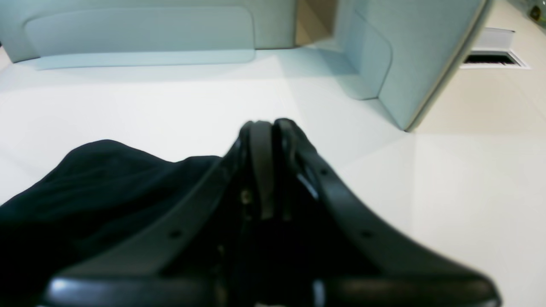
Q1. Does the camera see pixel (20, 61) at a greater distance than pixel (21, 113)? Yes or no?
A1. yes

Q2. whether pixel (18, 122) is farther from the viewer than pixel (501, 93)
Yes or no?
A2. no

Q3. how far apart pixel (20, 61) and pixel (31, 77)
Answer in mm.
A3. Close to 110 millimetres.

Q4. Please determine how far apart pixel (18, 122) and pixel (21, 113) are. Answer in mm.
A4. It's about 25 millimetres.

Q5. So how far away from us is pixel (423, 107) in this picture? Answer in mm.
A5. About 375 millimetres.

